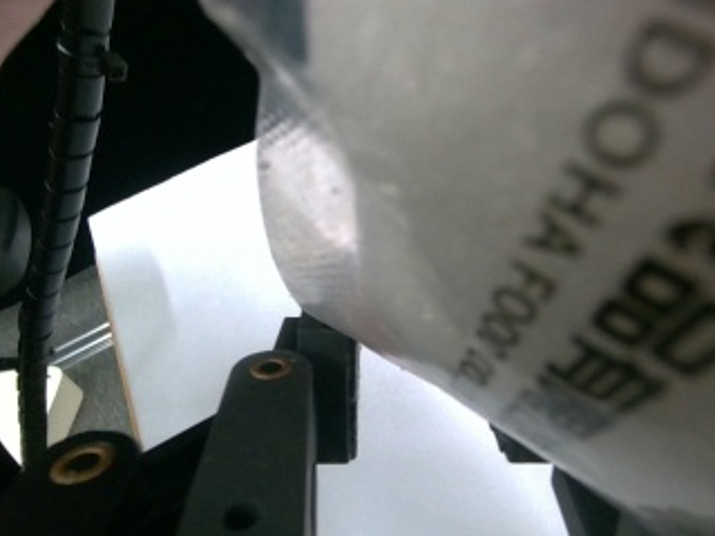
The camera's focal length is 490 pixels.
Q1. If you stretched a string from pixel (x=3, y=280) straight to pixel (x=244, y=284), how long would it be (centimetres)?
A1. 11.6 cm

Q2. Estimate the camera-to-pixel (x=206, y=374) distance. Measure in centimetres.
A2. 25.7 cm

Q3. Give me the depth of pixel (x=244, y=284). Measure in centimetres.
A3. 29.2 cm

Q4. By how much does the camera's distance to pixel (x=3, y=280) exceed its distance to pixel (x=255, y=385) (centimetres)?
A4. 14.1 cm

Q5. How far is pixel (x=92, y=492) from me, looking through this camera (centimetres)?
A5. 6.1 cm

